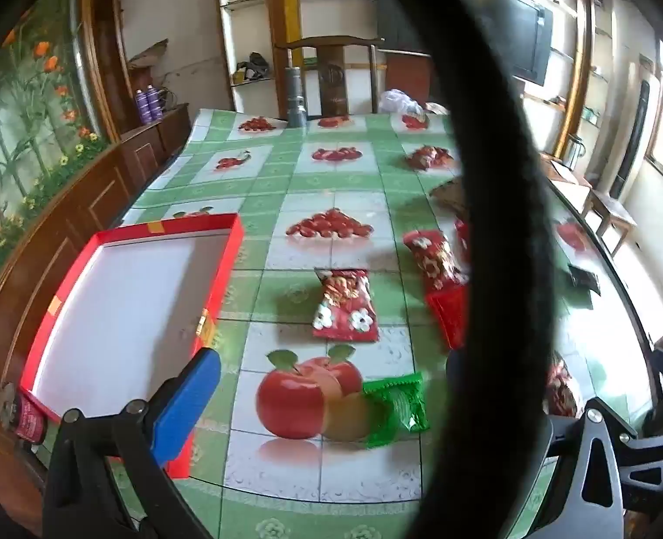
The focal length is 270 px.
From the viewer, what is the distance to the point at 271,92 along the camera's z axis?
1266mm

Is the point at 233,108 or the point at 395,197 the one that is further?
the point at 233,108

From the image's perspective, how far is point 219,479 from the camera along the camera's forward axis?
13.6 centimetres

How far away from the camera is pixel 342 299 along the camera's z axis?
228 mm

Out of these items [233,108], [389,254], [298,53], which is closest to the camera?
[389,254]

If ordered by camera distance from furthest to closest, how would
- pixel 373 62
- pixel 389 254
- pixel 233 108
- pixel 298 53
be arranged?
1. pixel 233 108
2. pixel 298 53
3. pixel 373 62
4. pixel 389 254

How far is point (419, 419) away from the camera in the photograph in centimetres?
16.3

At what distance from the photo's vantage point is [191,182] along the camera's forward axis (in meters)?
0.407

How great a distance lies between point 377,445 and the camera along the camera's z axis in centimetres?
15.6

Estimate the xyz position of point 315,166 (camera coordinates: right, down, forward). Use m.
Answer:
(-0.027, -0.176, 0.434)

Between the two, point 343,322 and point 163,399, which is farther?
point 343,322

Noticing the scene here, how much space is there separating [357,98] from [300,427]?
129.0 cm

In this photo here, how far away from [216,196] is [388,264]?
0.897ft

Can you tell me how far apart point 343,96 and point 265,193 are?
90.9cm

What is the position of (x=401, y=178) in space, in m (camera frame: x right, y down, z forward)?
(0.113, -0.148, 0.411)

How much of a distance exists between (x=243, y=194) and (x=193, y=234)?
0.350ft

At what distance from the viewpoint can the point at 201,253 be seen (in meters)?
0.279

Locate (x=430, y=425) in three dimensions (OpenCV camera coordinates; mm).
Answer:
(74, 117, 167)

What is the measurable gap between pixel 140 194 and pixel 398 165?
0.476 metres

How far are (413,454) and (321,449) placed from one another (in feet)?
0.221

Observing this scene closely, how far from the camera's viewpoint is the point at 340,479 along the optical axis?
14.3 centimetres

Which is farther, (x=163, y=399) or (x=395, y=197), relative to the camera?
(x=395, y=197)

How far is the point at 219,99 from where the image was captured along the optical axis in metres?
1.335
